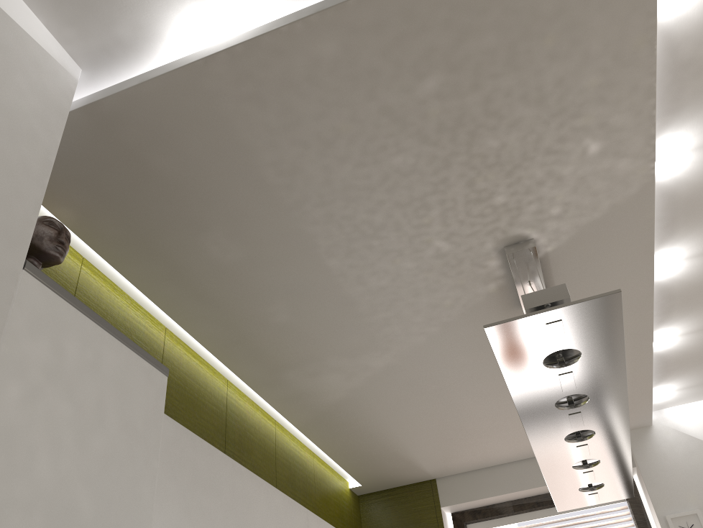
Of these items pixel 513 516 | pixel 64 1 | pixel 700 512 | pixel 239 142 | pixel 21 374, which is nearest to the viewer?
pixel 21 374

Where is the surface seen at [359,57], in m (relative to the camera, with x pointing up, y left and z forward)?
(0.55, -0.02, 1.70)

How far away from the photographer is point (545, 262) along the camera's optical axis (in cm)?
250

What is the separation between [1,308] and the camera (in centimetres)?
124

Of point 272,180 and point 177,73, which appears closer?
point 177,73

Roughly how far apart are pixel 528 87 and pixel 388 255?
0.81 metres

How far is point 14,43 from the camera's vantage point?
1510 mm

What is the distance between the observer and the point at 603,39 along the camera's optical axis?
1.73m

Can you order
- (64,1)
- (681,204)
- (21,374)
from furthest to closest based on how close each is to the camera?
(681,204) > (64,1) > (21,374)

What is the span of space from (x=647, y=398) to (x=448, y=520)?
1.59 metres

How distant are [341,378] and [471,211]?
1225 millimetres

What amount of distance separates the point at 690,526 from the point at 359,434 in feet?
6.23

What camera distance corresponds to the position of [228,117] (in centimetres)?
182

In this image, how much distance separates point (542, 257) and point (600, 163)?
0.49 meters

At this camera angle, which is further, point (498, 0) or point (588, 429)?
point (588, 429)

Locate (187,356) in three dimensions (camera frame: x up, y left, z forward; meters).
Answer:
(-0.40, 0.71, 2.79)

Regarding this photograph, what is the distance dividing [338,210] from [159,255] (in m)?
0.66

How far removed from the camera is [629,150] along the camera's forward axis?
2.06 meters

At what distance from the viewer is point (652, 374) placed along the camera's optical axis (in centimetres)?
336

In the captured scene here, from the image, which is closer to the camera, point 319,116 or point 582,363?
point 582,363

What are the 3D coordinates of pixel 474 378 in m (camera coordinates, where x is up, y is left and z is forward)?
(-0.58, -0.62, 3.21)

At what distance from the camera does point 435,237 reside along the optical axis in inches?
91.2

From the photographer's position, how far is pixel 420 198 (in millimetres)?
2152
